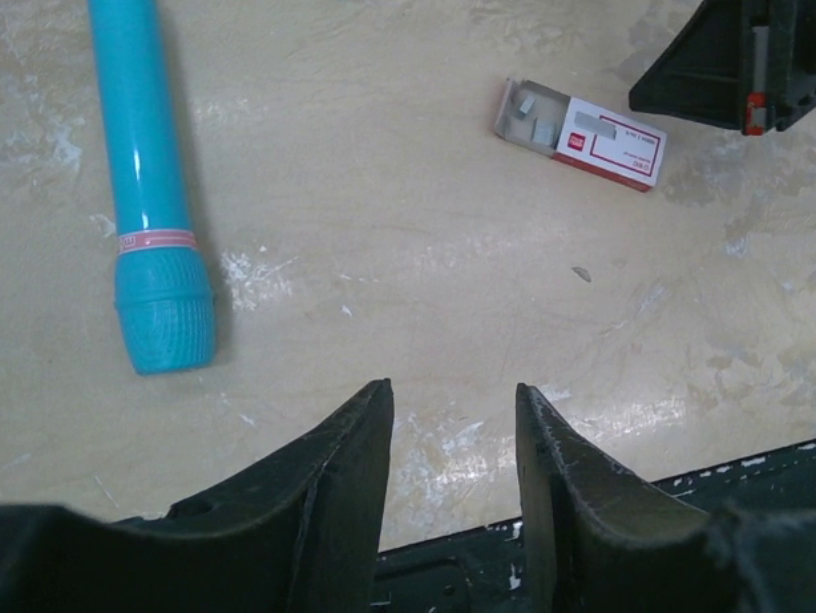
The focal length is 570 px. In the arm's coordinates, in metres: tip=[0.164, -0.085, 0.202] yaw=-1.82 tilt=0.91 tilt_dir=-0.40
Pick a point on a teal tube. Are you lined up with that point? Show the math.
Teal tube: at (164, 297)
Where the gripper would land if lowered vertically: (407, 356)
Offset right in the image ≈ -0.120 m
Offset up in the image ≈ 0.031 m
Image right, in the arm's axes = (cos(yaw), sin(yaw)) = (cos(-1.82), sin(-1.82)) = (-0.247, -0.969)
Image up, in the arm's axes = (-sin(yaw), cos(yaw)) = (0.969, -0.247)
Move = offset right × image right + offset up × image up = -0.120 × (-0.247, -0.969) + 0.031 × (0.969, -0.247) = (0.060, 0.109) m
New position = tip + move = (0.164, -0.085) + (0.060, 0.109) = (0.224, 0.024) m
Length of the move = √(0.060² + 0.109²) = 0.124 m
Lined up (within 0.02 m)? 0.124 ≥ 0.02, so no
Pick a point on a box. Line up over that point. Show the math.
Box: at (556, 124)
Where the gripper would land if lowered vertically: (407, 356)
Offset right in the image ≈ 0.089 m
Offset up in the image ≈ 0.142 m
Image right, in the arm's axes = (cos(yaw), sin(yaw)) = (cos(-1.82), sin(-1.82)) = (-0.247, -0.969)
Image up, in the arm's axes = (-sin(yaw), cos(yaw)) = (0.969, -0.247)
Move = offset right × image right + offset up × image up = 0.089 × (-0.247, -0.969) + 0.142 × (0.969, -0.247) = (0.116, -0.121) m
New position = tip + move = (0.164, -0.085) + (0.116, -0.121) = (0.280, -0.206) m
Length of the move = √(0.116² + (-0.121)²) = 0.168 m
Lined up before the move (within 0.02 m)? 0.168 ≥ 0.02, so no
